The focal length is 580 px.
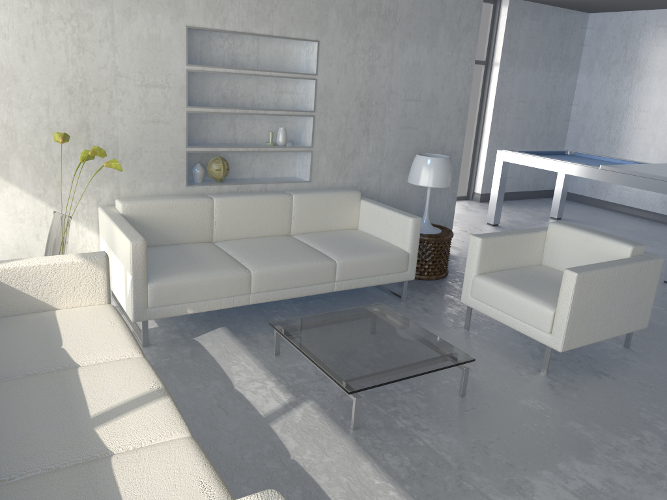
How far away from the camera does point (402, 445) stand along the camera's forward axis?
239 centimetres

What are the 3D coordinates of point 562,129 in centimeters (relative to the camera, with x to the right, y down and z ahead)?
(320, -168, 808)

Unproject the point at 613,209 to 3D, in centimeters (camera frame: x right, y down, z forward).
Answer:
(372, -54, 767)

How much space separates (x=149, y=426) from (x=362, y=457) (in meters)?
0.91

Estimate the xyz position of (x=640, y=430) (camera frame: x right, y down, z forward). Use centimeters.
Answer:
(140, 82, 263)

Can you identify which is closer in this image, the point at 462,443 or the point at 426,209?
the point at 462,443

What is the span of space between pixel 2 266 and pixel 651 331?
3747 millimetres

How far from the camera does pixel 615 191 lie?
301 inches

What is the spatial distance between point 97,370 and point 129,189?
5.84 feet

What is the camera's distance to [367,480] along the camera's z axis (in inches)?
85.5

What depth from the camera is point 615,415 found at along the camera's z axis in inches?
108

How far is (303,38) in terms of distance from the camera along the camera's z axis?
3912mm

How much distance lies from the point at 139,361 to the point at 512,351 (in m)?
2.12

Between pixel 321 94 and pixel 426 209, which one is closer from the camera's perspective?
pixel 321 94

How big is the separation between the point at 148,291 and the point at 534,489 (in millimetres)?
2003

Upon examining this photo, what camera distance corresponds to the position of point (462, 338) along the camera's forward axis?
3459 millimetres

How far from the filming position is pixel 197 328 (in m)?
3.32

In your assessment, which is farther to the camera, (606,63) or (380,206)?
(606,63)

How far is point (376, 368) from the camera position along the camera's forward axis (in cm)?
262

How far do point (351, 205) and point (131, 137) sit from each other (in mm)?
1572

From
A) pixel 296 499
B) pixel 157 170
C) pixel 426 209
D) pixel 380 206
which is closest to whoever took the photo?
pixel 296 499

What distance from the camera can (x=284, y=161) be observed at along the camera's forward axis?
4.34 m

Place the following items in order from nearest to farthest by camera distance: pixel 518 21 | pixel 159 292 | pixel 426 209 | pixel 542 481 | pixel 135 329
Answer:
pixel 542 481 < pixel 159 292 < pixel 135 329 < pixel 426 209 < pixel 518 21
